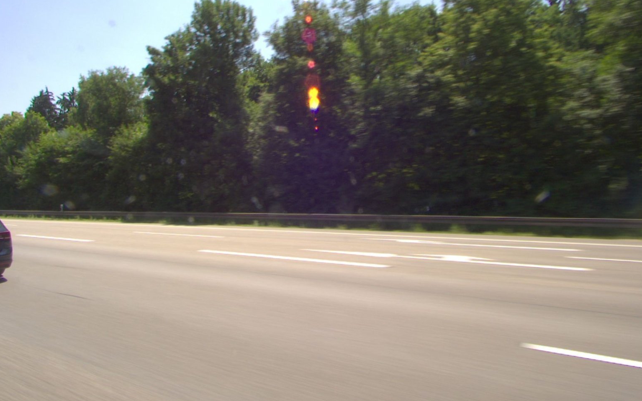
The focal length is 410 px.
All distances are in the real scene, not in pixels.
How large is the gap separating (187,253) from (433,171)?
18.1m

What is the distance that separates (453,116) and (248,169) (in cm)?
1632

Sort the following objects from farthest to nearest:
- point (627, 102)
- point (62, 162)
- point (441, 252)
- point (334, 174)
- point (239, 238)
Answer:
point (62, 162) > point (334, 174) > point (627, 102) > point (239, 238) > point (441, 252)

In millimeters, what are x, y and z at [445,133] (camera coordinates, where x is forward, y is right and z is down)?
(23046, 6961, -3623)

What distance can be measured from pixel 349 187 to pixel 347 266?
1821 cm

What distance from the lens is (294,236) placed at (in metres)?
16.6

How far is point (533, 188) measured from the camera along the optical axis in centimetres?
2211

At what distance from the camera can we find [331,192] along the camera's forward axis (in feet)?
99.2

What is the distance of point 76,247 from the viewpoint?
13.1 metres

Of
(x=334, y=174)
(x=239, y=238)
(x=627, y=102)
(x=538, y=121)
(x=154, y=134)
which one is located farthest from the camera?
(x=154, y=134)

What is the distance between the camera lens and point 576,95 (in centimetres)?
2177

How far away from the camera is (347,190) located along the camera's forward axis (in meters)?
27.3

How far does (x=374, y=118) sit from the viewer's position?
90.6 ft

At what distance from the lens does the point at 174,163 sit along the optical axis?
34.7 meters

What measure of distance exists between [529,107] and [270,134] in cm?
1647

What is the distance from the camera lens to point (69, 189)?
4635 centimetres

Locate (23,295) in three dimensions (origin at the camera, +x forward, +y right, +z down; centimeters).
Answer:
(647, -470, 144)

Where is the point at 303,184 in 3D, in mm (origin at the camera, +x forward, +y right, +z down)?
(29347, -1246, -1108)

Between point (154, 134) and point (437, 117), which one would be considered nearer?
point (437, 117)

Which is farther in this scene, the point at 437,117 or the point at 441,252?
the point at 437,117

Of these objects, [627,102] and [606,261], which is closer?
[606,261]

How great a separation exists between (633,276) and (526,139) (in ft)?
54.9

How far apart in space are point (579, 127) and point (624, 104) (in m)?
2.07
